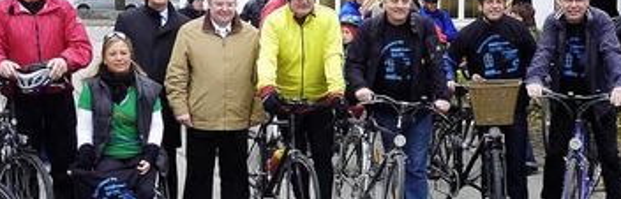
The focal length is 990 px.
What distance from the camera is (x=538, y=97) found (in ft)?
20.1

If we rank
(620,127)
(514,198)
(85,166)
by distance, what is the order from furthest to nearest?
(620,127)
(514,198)
(85,166)

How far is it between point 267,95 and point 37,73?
1.35 meters

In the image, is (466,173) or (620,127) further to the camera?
(620,127)

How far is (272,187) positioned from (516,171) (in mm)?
1688

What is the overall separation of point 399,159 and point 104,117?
1779 mm

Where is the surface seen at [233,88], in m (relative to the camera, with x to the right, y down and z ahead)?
(-0.48, -0.07, 6.28)

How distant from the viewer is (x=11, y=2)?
6235 mm

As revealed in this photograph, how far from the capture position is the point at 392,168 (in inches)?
242

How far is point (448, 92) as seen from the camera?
671 centimetres

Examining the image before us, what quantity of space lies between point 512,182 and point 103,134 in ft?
9.21

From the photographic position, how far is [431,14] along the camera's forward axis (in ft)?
34.6

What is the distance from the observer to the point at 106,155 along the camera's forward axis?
595 centimetres

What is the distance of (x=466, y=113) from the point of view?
7.74 m

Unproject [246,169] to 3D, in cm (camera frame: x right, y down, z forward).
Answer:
(-43, 47, 662)

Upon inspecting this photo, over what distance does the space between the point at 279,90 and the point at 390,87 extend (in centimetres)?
73

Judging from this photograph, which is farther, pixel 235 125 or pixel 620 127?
pixel 620 127

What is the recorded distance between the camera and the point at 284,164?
648cm

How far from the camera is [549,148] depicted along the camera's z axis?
6581 millimetres

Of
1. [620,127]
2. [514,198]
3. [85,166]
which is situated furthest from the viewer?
[620,127]

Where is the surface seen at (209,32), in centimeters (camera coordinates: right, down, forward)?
(-64, -42, 627)

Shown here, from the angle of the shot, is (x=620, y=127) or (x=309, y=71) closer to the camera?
(x=309, y=71)

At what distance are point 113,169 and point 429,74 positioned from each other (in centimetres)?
212
